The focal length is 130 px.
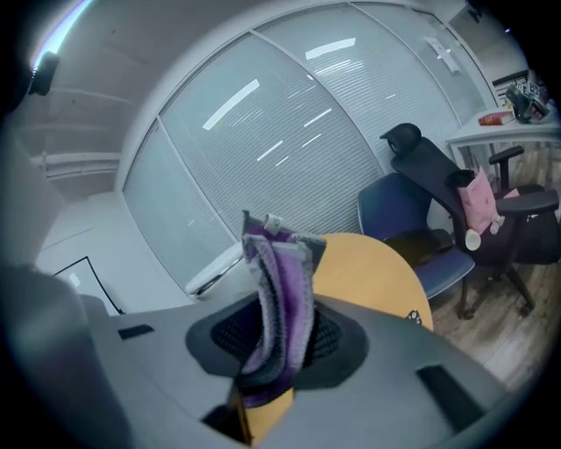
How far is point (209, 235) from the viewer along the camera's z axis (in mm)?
959

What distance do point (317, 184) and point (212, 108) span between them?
0.912 meters

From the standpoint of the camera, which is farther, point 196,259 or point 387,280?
point 196,259

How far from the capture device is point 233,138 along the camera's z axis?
2.444 ft

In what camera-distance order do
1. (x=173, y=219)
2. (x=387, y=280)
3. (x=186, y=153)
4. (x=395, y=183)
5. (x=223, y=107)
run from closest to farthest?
1. (x=387, y=280)
2. (x=395, y=183)
3. (x=223, y=107)
4. (x=186, y=153)
5. (x=173, y=219)

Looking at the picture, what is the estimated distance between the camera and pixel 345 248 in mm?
451

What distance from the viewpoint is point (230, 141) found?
75.5 cm

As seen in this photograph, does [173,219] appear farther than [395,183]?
Yes

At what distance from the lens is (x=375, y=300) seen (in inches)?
8.63

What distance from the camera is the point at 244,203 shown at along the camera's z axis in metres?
0.861

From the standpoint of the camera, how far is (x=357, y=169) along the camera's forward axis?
69.4 centimetres

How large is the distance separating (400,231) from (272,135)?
905mm

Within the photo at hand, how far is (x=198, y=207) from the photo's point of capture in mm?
910

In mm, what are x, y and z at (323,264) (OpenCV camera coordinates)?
(152, 150, 455)

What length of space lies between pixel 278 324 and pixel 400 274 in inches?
12.28

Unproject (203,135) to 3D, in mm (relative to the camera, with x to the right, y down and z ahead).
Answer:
(-549, -623, 761)

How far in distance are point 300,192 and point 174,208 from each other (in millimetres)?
1037

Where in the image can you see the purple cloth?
(281, 298)
